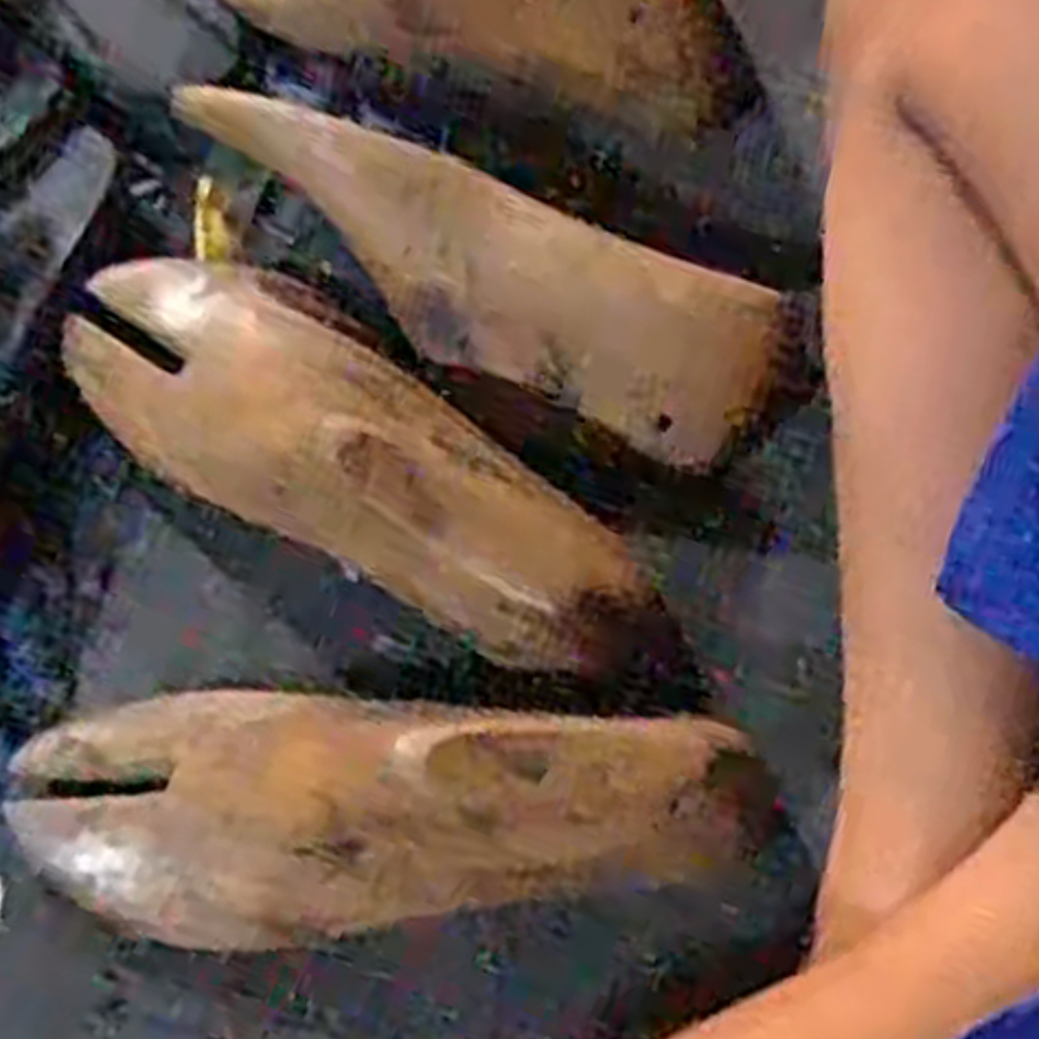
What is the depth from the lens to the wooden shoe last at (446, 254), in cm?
54.8
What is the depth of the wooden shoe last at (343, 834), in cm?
50.2
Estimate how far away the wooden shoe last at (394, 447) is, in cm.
54.6
